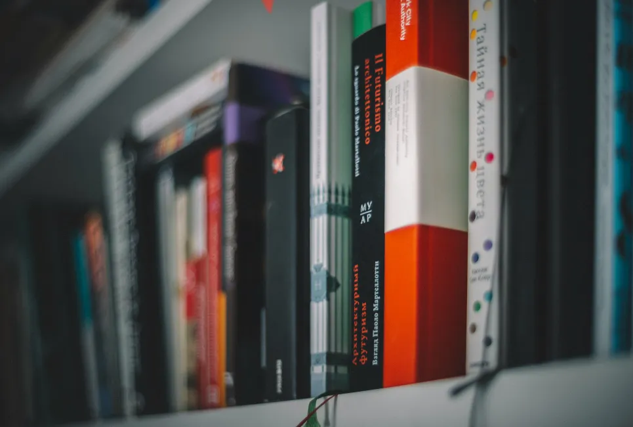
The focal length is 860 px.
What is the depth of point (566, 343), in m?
0.428
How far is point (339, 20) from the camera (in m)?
0.559
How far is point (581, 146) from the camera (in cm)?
43.8
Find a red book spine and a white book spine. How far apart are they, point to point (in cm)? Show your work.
Red book spine: at (212, 286), depth ≈ 66.7 cm
White book spine: at (120, 268), depth ≈ 77.8 cm
Gap across the image ≈ 9.7 cm
Depth gap = 77.8 − 66.7 = 11.1 cm
Straight-line distance = √(gap across the image² + depth gap²) = √(9.7² + 11.1²) = 14.7 cm
